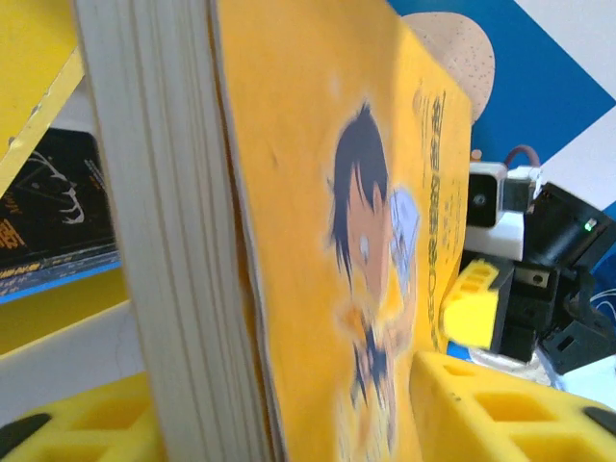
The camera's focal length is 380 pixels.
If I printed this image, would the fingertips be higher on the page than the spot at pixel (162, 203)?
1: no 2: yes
1
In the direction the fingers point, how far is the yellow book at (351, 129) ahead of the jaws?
26 mm.
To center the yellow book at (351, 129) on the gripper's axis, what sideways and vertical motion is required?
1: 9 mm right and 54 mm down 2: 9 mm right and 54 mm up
2
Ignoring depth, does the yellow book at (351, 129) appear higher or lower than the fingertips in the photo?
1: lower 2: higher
2
